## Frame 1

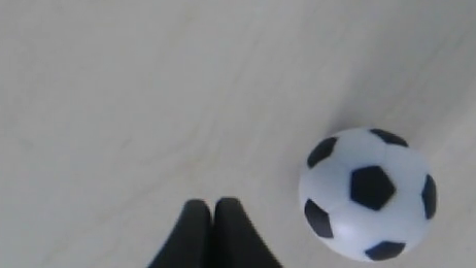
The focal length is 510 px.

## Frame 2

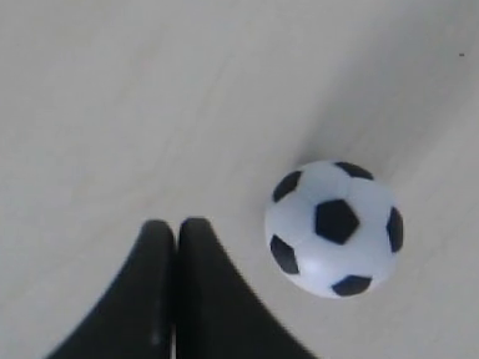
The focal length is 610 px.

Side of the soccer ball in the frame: right.
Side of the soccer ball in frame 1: right.
